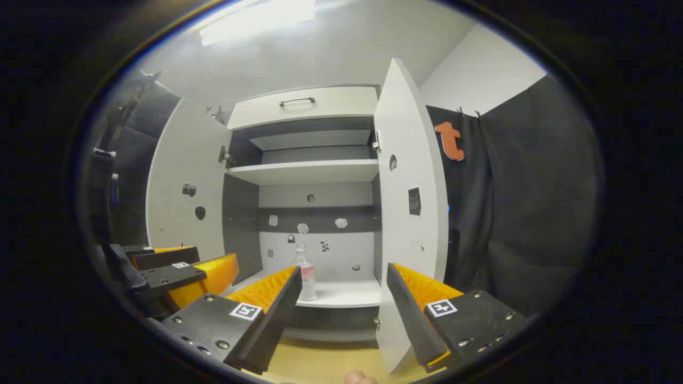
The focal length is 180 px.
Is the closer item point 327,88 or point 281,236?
point 327,88

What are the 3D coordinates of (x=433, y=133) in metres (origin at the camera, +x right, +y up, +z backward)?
(0.112, 0.086, -0.175)

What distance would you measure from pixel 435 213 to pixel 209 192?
0.51m

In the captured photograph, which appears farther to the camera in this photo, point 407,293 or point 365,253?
point 365,253

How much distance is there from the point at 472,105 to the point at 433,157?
52.85 inches

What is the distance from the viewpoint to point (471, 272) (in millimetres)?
662

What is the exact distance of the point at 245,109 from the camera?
0.46 meters

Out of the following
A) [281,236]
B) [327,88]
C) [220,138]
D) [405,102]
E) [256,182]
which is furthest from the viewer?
[281,236]

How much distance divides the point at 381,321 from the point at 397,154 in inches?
19.90

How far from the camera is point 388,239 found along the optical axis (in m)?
0.37

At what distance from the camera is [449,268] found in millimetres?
685

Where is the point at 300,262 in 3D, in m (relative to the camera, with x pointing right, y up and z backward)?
(-0.114, -0.207, -0.422)

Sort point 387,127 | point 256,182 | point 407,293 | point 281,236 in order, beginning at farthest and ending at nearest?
point 281,236
point 256,182
point 387,127
point 407,293

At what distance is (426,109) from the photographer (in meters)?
0.18

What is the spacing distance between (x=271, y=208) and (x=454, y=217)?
883 millimetres

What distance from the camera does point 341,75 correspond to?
146.8cm

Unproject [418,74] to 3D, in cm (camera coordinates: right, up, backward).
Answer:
(88.7, 158.5, -135.3)

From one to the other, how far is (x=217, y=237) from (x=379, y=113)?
59.3cm

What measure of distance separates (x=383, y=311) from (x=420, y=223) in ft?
1.15

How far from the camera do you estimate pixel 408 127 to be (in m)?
0.22

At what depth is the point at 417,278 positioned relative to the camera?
11.0cm

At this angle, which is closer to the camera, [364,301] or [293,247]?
[364,301]

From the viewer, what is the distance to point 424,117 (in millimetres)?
178
